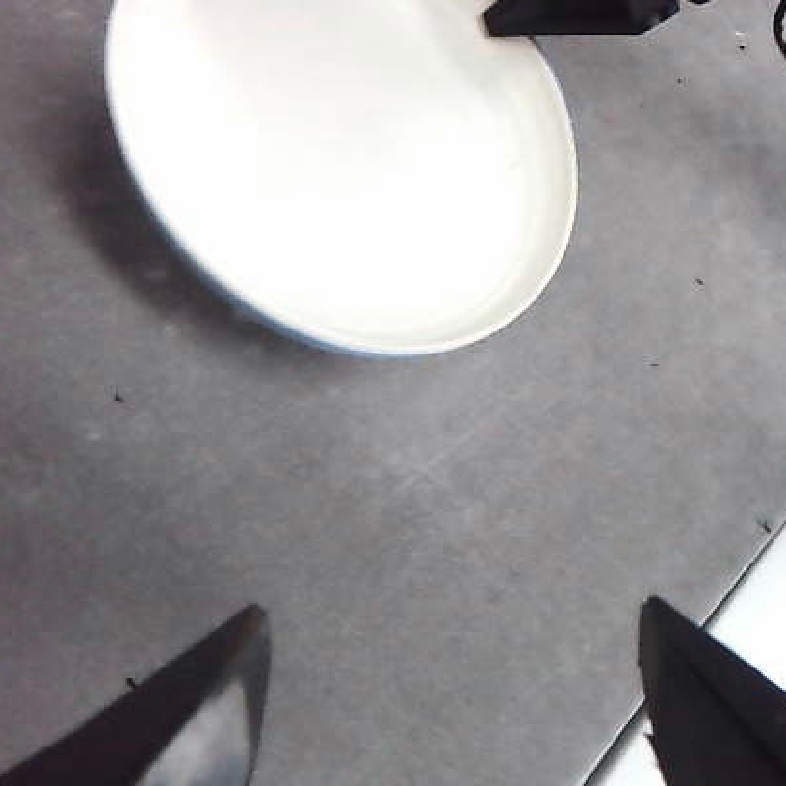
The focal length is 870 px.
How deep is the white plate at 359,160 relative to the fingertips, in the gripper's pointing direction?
13.1 in more.
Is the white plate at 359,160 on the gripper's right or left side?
Left, as far as I can tell.
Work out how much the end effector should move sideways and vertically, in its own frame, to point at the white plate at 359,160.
It's 1.9 in left and 1.5 in up in the gripper's frame.
